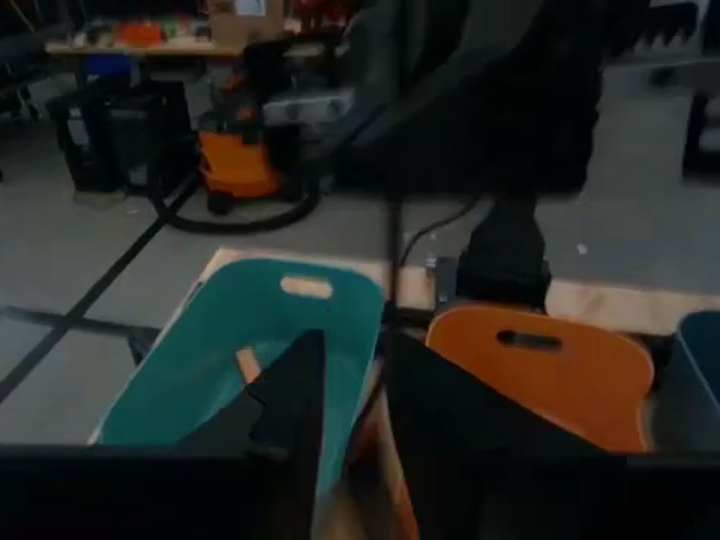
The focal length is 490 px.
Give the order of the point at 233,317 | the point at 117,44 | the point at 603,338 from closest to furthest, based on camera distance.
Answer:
the point at 603,338 → the point at 233,317 → the point at 117,44

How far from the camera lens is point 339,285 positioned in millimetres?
529

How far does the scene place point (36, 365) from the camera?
163.8cm

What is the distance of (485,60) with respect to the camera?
0.426 ft

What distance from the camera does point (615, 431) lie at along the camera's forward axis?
0.453 m

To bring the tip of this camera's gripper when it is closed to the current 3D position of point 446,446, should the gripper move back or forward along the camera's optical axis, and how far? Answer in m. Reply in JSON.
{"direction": "back", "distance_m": 0.038}

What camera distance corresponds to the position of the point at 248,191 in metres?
2.547

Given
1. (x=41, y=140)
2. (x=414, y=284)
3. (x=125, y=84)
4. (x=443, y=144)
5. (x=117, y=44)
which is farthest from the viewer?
(x=41, y=140)

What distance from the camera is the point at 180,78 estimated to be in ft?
9.011

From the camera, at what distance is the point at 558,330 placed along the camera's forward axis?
1.514 ft

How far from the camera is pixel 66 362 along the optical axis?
1.656m

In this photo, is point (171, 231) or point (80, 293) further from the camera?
point (171, 231)

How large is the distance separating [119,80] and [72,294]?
149.2 cm

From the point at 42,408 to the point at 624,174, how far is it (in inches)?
119.84

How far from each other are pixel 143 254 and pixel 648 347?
215.1 cm

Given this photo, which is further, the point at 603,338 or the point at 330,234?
the point at 330,234

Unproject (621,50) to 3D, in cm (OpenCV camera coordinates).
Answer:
(7.8, -6.6, 15.3)

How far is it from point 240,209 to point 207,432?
8.519 feet

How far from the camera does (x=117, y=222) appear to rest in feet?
8.045

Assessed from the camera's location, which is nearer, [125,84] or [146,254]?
[146,254]

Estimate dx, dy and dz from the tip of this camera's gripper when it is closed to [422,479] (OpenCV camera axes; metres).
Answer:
(0.010, 0.015, -0.027)

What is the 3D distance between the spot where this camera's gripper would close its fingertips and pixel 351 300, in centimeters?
42.0

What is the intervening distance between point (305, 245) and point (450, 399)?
226.2 centimetres

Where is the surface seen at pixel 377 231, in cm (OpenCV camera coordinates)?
(8.0, -18.9, 243.1)

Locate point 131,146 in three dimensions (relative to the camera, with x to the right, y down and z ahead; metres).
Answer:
(-1.254, -0.679, 2.560)

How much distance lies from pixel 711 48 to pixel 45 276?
8.028 ft

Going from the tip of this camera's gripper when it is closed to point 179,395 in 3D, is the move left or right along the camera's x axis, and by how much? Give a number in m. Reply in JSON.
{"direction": "left", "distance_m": 0.175}
